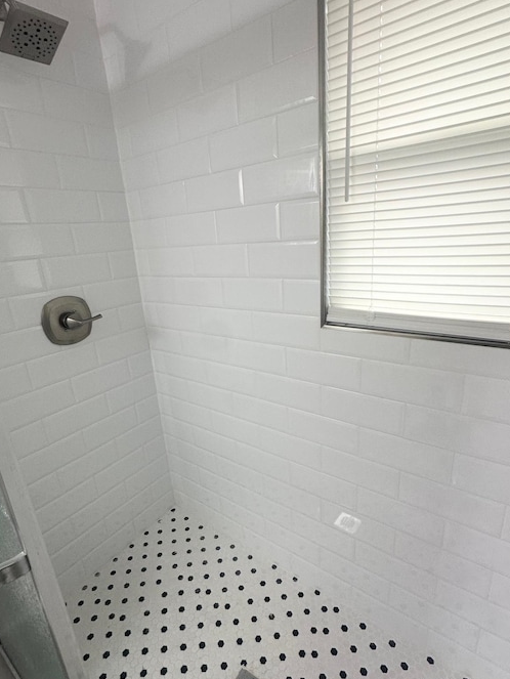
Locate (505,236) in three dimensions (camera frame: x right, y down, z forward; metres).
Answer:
(0.55, -0.23, 0.80)

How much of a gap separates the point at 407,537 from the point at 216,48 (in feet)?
5.25

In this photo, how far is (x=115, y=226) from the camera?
4.67 ft

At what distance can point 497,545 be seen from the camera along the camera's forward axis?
968 millimetres

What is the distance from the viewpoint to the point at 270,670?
3.82 feet

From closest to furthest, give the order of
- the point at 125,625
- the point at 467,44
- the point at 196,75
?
the point at 467,44, the point at 196,75, the point at 125,625

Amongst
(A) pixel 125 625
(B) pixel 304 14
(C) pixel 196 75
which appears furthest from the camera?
(A) pixel 125 625

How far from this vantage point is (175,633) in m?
1.29

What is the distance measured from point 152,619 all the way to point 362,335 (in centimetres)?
134

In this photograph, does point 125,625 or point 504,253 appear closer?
point 504,253

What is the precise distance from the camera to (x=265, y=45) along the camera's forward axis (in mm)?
975

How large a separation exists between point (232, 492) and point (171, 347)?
0.71m

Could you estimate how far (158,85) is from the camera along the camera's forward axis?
3.98 feet

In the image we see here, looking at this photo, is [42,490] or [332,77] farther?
[42,490]

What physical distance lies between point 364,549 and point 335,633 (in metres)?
0.34

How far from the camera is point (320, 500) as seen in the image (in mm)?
1300

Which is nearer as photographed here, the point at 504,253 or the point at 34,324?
the point at 504,253

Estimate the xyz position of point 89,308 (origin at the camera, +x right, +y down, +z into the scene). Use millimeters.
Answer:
(-648, -119, 1372)

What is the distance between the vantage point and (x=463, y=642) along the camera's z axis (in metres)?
1.11

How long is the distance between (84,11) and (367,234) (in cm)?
127

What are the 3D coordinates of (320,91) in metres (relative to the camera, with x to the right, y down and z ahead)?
(0.16, -0.63, 0.92)

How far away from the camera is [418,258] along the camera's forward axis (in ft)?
3.00

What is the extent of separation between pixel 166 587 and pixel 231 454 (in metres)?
0.62
